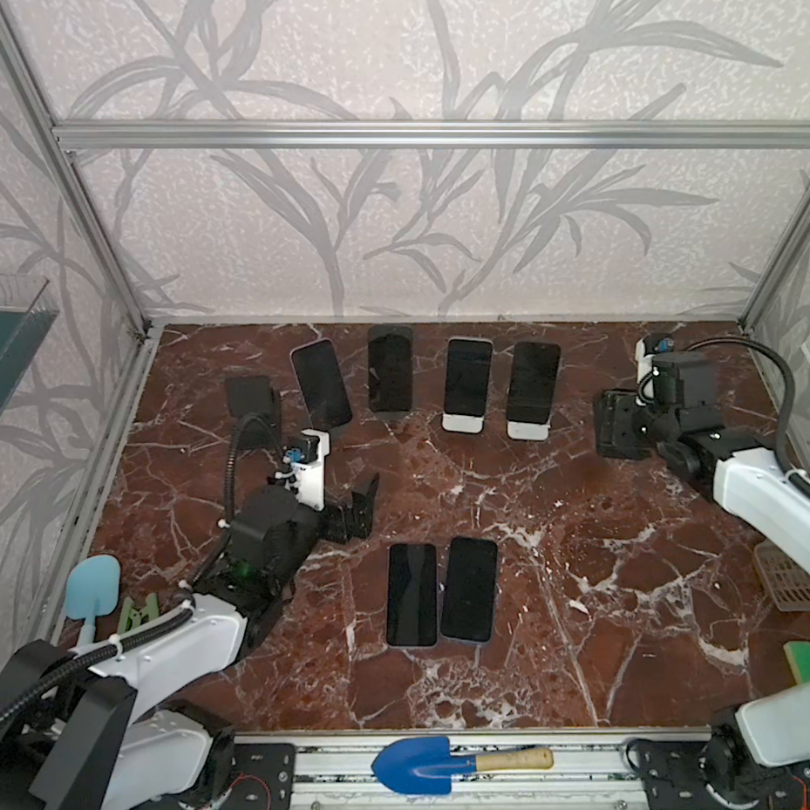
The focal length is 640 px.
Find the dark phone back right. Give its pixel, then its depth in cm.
(531, 409), 105.1 cm
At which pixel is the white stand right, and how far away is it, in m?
(517, 430), 1.075 m
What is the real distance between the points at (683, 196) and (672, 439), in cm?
57.3
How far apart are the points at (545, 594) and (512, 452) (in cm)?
24.1
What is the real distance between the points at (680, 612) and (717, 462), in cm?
36.0
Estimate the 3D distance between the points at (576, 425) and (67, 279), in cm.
88.2
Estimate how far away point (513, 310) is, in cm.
128.4
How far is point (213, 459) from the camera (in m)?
1.058
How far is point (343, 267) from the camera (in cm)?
120.2
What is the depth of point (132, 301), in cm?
123.1
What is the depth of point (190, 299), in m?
1.257
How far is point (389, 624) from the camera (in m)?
0.868
